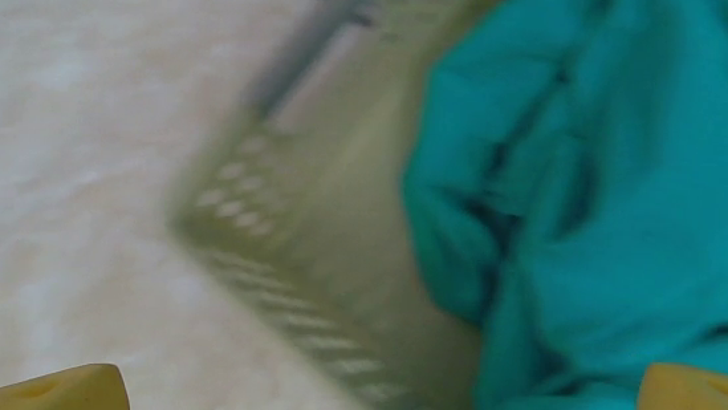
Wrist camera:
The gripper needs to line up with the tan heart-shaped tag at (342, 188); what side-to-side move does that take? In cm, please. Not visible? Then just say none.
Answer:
none
Suppose you drive the end effector forward by 7.3 cm. Would you still come up short of the basket at (313, 227)? Not visible? Then just say none.
Answer:
Yep.
